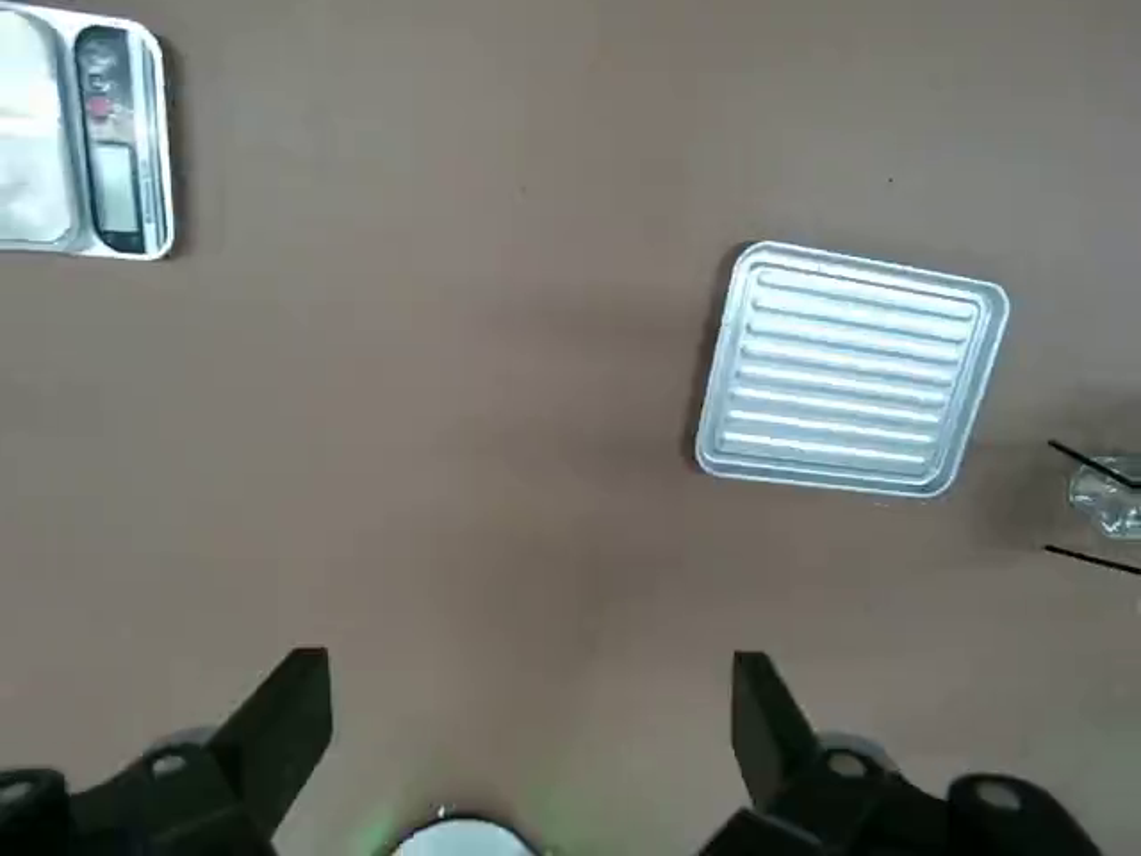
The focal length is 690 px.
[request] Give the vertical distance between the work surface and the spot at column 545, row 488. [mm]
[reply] Roughly 0mm.
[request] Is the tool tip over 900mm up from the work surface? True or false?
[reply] False.
